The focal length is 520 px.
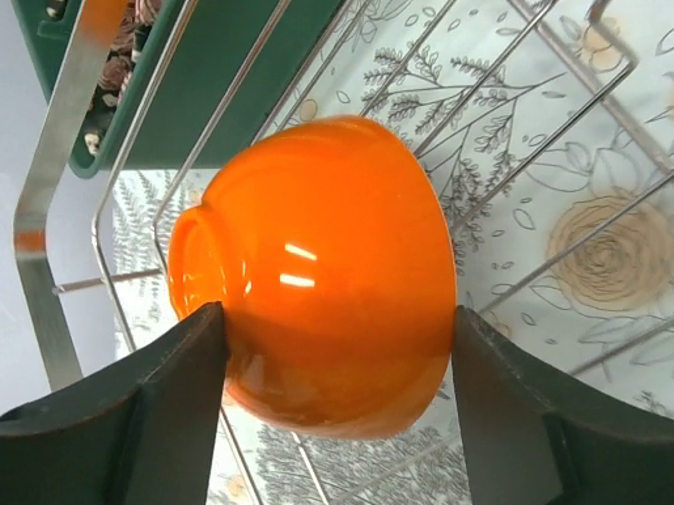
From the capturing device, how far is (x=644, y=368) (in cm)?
16.2

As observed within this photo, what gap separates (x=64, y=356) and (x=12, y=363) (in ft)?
0.82

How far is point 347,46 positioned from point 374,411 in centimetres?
17.4

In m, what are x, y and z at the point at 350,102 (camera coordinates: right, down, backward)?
(0.006, -0.070, -0.242)

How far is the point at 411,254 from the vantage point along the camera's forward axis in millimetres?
130

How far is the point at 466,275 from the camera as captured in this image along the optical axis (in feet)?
0.67

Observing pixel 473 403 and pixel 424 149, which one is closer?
pixel 473 403

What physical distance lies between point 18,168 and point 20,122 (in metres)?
0.04

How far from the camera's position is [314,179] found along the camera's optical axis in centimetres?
13.3

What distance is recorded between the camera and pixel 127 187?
15.92 inches

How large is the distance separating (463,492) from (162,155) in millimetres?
210

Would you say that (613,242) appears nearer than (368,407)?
No

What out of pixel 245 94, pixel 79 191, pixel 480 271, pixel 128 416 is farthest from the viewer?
pixel 79 191

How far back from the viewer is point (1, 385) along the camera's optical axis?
1.358 ft

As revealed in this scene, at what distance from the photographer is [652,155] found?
0.16 meters

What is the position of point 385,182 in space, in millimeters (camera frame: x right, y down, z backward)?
(13, -18, -135)

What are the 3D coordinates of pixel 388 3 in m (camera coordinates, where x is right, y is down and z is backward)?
(0.022, -0.109, -0.224)

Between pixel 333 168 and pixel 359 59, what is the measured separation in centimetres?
12.3

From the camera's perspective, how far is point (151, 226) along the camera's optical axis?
0.38 metres

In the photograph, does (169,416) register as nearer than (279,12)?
Yes

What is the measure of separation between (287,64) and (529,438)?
8.60 inches

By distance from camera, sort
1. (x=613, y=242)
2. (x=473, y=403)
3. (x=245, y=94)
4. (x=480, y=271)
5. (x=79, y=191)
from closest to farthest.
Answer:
1. (x=473, y=403)
2. (x=613, y=242)
3. (x=480, y=271)
4. (x=245, y=94)
5. (x=79, y=191)

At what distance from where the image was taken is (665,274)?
0.517 feet
